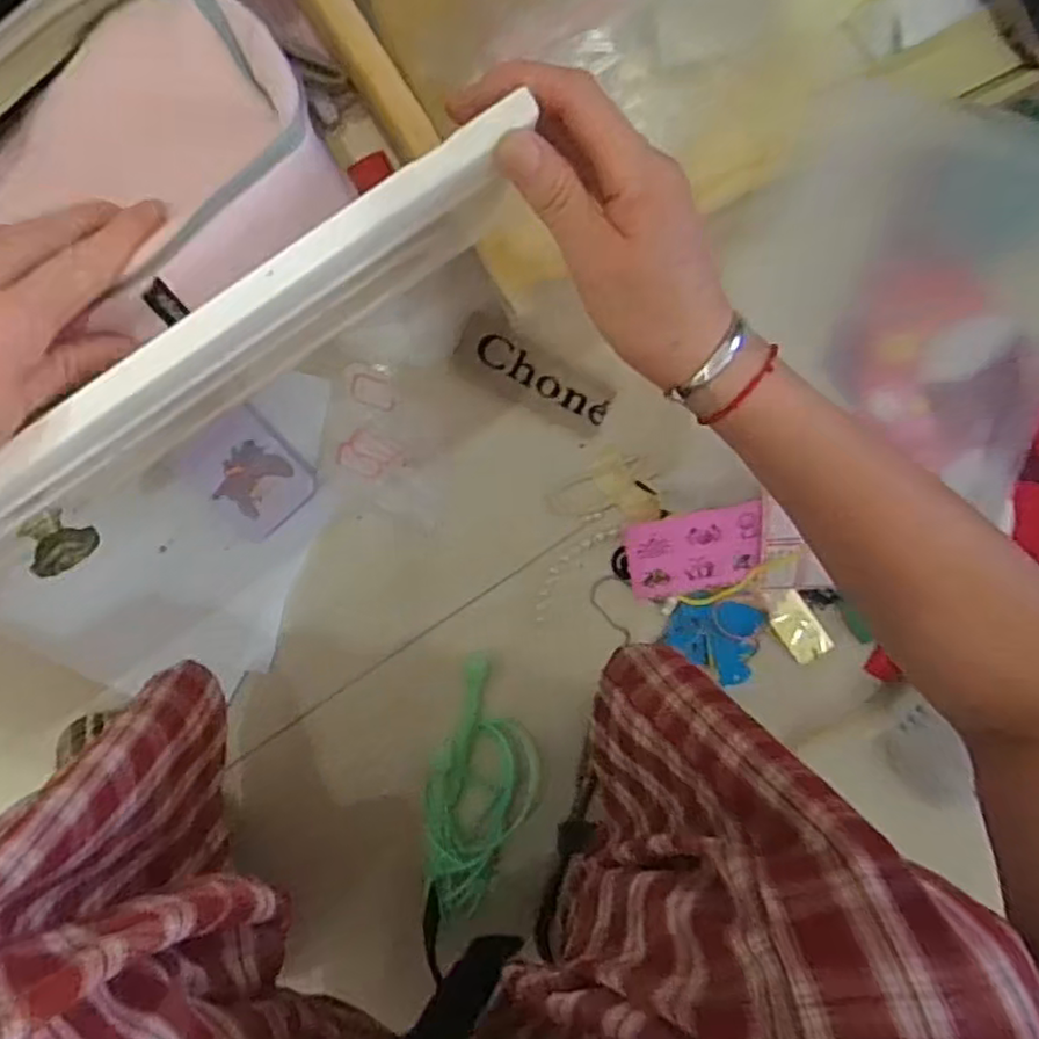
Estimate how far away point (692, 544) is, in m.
0.59
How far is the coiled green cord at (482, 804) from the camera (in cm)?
60.6
